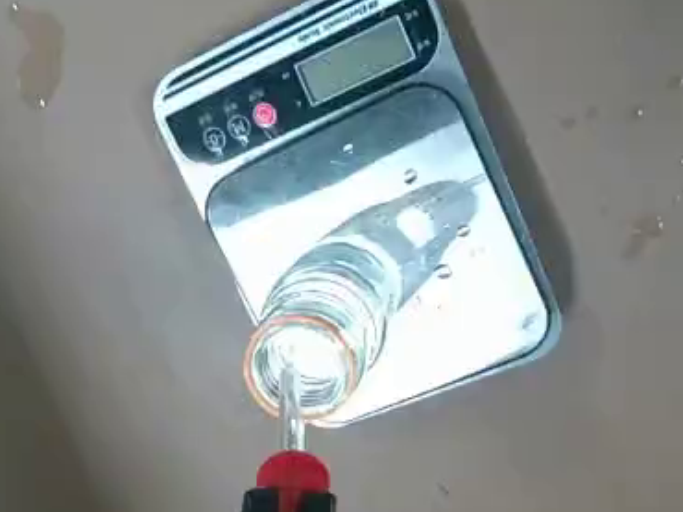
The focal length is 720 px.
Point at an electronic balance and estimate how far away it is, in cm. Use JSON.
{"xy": [312, 67], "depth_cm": 34.2}
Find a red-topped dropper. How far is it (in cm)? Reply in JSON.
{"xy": [290, 475], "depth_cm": 15.5}
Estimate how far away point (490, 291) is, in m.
0.347
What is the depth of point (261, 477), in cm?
15.7
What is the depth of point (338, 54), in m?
0.339
